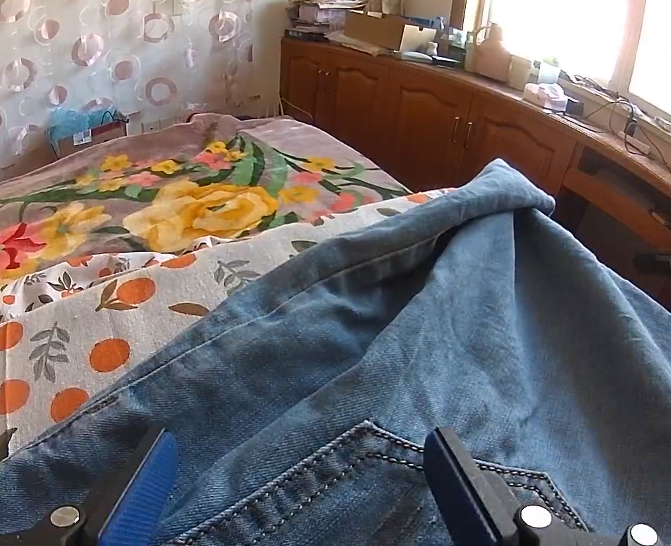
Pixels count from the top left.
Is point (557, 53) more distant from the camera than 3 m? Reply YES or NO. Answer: NO
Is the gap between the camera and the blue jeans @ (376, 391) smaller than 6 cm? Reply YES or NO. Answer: NO
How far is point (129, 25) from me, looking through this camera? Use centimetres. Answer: 133.1 cm
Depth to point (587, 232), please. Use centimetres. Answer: 121.8 cm
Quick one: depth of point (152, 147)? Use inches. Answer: 39.4 in
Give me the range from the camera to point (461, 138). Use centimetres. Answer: 130.5 cm
